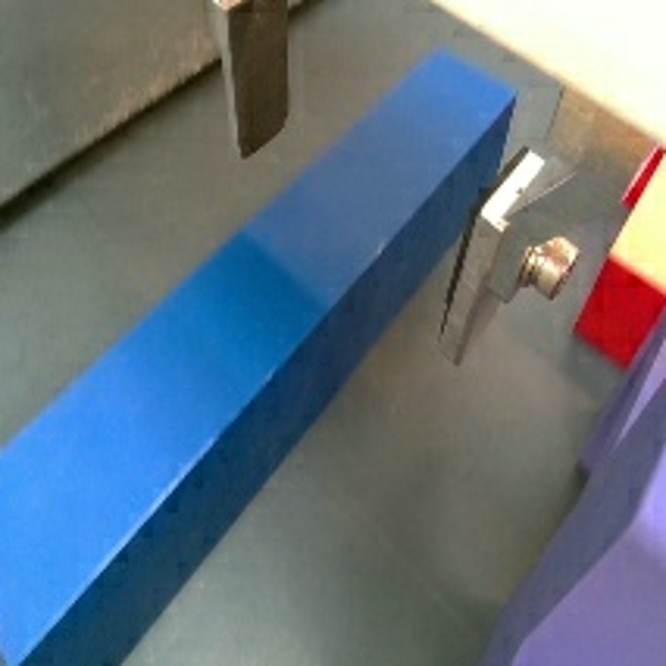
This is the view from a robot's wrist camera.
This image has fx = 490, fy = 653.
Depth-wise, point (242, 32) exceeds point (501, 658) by 5.1 cm.
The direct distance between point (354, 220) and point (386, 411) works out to 4.8 cm.
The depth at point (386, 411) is 16.3 cm.
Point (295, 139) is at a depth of 23.0 cm.
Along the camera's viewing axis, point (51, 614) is 9.9 cm out.
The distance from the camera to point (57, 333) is 17.7 cm.
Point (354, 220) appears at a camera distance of 15.1 cm.
